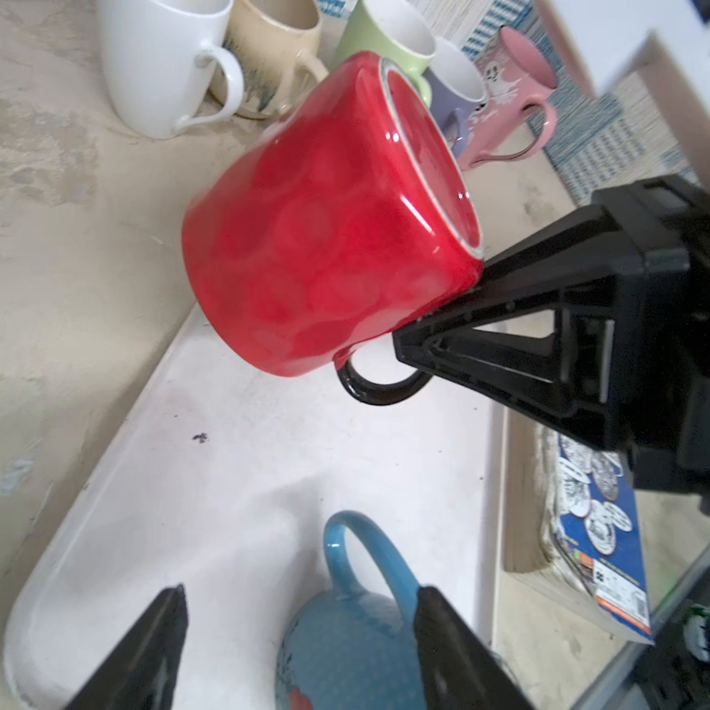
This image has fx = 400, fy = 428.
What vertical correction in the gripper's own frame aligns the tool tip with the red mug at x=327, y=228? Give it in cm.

Up 6.3 centimeters

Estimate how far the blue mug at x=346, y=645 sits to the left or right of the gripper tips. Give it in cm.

Right 2.2 centimeters

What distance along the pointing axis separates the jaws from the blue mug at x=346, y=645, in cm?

4.3 centimeters

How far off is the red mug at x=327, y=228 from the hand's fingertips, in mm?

87 millimeters

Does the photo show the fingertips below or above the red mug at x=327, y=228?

Below

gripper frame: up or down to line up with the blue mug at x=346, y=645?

Down

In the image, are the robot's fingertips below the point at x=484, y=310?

Yes

